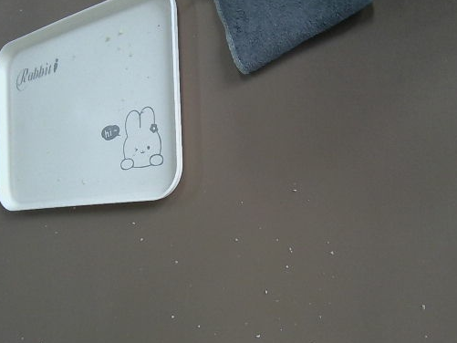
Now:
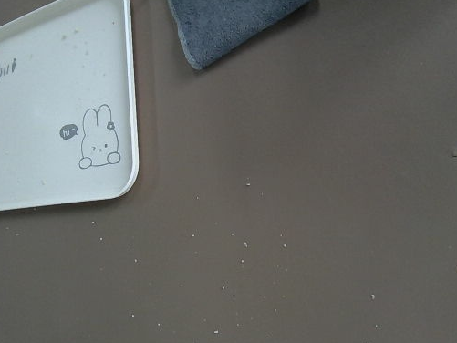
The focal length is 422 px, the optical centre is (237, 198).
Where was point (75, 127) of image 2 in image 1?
[117, 128]
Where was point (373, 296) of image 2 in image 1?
[424, 307]
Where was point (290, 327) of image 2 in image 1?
[335, 334]
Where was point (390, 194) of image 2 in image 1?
[445, 205]
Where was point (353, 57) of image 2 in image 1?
[408, 65]
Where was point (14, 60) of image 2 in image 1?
[56, 61]
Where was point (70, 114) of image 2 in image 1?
[113, 115]
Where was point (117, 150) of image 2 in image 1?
[160, 153]
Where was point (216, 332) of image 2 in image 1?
[258, 336]
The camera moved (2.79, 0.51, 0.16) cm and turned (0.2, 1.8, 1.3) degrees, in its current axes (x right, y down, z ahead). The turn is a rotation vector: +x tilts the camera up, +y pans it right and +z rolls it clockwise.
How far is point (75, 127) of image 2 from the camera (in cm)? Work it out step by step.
In image 1: (117, 128)
Lens distortion: small
With the camera's turn undone = (117, 128) rotated by (-0.2, -1.8, -1.3) degrees = (101, 132)
Disparity in x = 101 - 75 = 26 px
Pixels from centre = 101 - 237 = -136 px
Depth = (focal length * move right - pixels from centre * move ahead) / disparity = (422 * 2.79 - (-136) * 0.16) / 26 = (1177.38 - (-21.76)) / 26 = 1199.14 / 26 = 46.1 cm
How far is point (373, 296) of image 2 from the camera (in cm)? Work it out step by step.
In image 1: (424, 307)
Lens distortion: small
With the camera's turn undone = (424, 307) rotated by (-0.2, -1.8, -1.3) degrees = (411, 303)
Disparity in x = 411 - 373 = 38 px
Pixels from centre = 411 - 237 = 174 px
Depth = (focal length * move right - pixels from centre * move ahead) / disparity = (422 * 2.79 - 174 * 0.16) / 38 = (1177.38 - 27.84) / 38 = 1149.54 / 38 = 30.3 cm
